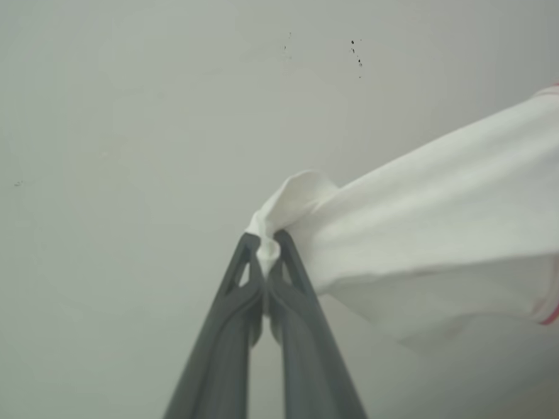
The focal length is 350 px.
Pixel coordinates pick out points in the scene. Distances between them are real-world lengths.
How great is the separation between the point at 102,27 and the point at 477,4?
1.595 feet

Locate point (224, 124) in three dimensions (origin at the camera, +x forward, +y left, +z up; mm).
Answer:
(481, 76, 117)

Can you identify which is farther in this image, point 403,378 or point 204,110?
point 403,378

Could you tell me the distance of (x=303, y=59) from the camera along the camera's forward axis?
464mm

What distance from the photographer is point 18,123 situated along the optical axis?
452 millimetres

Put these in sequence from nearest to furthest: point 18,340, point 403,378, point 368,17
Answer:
point 368,17, point 18,340, point 403,378

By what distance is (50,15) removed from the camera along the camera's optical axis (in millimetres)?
425

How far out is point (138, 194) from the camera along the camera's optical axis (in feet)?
1.633

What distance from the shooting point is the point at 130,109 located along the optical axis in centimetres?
46.9

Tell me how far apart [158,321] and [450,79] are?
0.556 meters

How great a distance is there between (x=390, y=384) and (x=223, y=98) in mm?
539

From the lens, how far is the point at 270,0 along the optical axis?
1.463ft

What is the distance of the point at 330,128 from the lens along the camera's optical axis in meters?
0.487

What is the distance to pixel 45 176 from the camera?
1.570ft

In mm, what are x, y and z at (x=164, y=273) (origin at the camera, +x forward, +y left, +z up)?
(527, 174, -97)

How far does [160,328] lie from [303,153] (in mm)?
352

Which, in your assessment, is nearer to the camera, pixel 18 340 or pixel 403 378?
pixel 18 340

